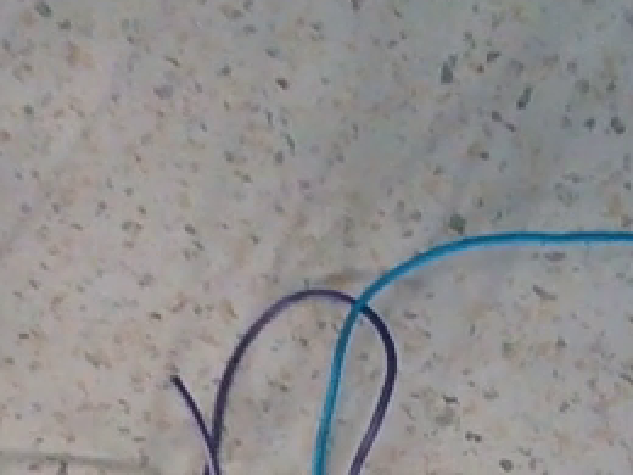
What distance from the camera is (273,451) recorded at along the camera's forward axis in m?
0.20

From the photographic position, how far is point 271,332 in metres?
0.20

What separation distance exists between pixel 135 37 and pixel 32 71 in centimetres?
2.8

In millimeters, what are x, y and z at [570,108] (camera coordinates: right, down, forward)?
(49, -25, 195)

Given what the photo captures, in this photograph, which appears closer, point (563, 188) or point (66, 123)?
point (563, 188)

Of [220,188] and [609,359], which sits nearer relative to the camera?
[609,359]

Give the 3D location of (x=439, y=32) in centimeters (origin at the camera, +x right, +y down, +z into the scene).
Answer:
(2.5, -4.2, 20.3)

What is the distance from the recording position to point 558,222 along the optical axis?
192 mm

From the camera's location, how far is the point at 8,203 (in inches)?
8.70

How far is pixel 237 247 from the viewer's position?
206 mm

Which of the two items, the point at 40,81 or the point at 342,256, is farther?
the point at 40,81

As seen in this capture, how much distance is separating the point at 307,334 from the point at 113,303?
0.149 ft

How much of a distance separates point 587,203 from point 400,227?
36mm

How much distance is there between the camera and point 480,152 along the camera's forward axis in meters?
0.20

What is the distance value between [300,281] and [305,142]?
0.03 m

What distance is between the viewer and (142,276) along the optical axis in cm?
21.0

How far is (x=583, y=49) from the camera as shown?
0.643ft

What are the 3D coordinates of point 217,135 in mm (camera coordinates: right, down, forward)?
(-22, -23, 211)

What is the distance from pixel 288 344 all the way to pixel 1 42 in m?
0.10

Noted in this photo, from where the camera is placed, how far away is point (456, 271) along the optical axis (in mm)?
195

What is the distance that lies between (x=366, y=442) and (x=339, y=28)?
0.09 metres
